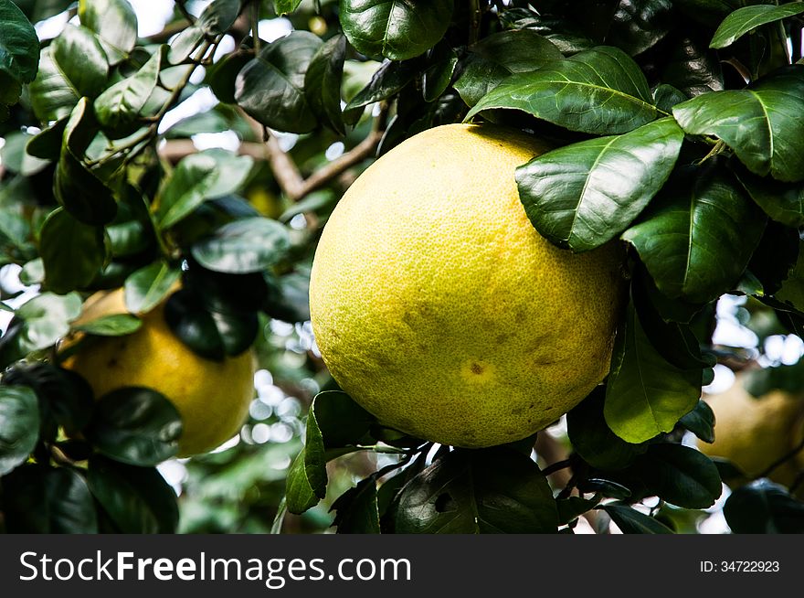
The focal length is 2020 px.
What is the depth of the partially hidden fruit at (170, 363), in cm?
126.7
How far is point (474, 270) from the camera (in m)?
0.878
